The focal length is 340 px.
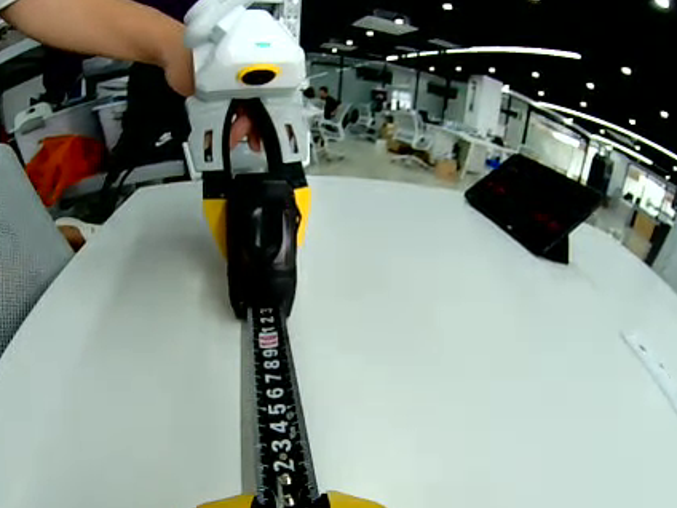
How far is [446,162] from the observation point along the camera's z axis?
14.778 feet

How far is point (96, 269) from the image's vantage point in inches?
10.26

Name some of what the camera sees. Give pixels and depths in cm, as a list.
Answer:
- case [257, 240]: 19.6 cm
- blade [278, 424]: 13.0 cm

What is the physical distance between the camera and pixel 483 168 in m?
4.64

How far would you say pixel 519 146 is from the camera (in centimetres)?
482.2

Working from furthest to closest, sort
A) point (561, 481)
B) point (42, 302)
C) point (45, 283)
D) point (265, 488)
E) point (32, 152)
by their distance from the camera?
point (32, 152) > point (45, 283) > point (42, 302) > point (561, 481) > point (265, 488)

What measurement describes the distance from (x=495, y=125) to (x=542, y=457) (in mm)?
5857

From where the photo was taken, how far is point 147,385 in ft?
0.51

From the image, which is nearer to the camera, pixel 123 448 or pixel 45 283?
pixel 123 448

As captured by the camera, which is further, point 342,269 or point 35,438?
point 342,269

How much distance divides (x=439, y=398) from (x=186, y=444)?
14.1 cm

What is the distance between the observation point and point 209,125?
0.781ft

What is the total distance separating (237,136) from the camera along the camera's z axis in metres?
0.26

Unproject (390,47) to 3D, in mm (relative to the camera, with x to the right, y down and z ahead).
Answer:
(990, -3590, 4987)

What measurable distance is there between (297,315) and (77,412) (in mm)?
157

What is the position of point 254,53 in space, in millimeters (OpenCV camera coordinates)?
(-47, -132, 186)

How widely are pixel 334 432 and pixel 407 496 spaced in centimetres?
4.9

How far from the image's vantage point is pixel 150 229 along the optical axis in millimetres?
347
